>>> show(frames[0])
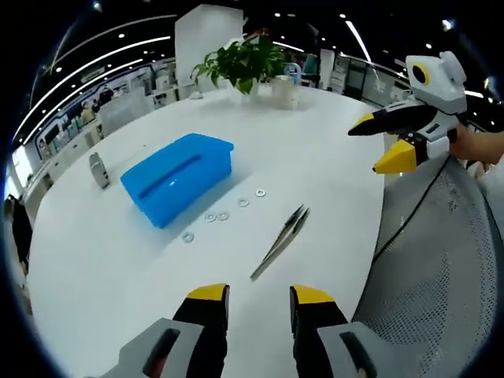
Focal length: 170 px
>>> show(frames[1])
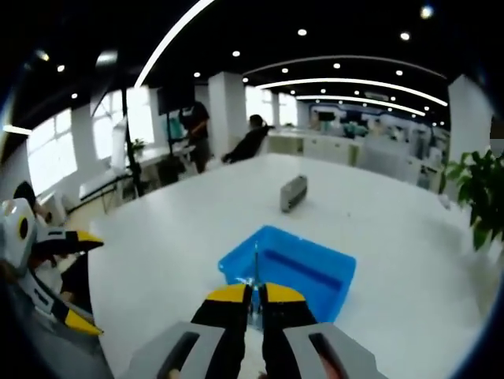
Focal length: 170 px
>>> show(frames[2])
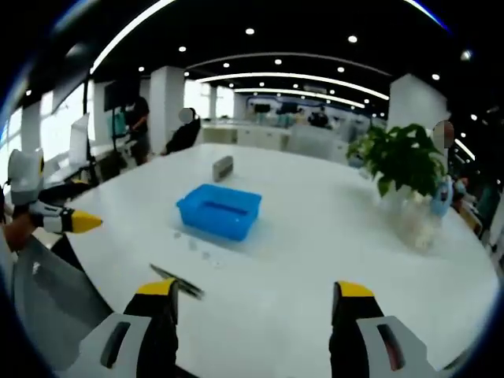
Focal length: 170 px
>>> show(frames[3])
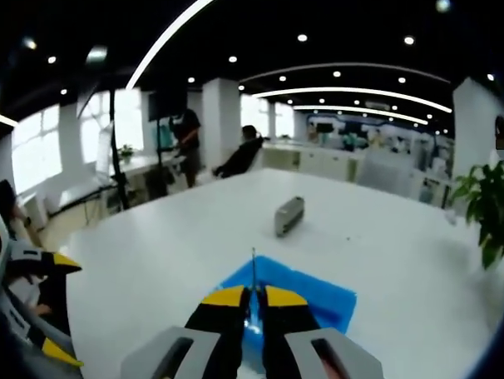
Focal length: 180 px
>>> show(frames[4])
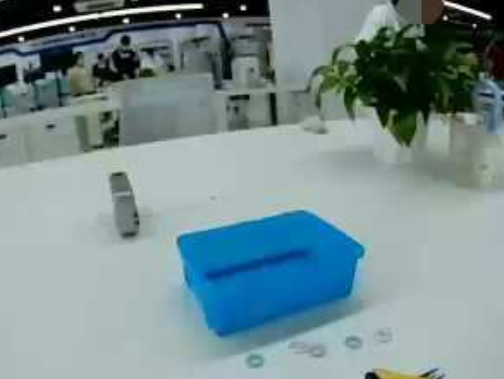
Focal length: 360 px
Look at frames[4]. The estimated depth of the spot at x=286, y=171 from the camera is 31 in.
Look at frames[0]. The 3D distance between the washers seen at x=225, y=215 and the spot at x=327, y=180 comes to 7 in.
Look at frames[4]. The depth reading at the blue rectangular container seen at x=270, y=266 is 17 in.
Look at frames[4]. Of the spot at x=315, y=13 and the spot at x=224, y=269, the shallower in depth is the spot at x=224, y=269.
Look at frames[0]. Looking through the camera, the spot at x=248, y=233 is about 8 in away.
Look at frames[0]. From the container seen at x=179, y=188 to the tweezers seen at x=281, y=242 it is 6 in.
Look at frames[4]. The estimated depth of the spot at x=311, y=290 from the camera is 14 in.
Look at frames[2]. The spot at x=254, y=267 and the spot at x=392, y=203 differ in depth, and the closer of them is the spot at x=254, y=267.
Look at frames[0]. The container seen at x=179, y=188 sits 8 in from the camera.
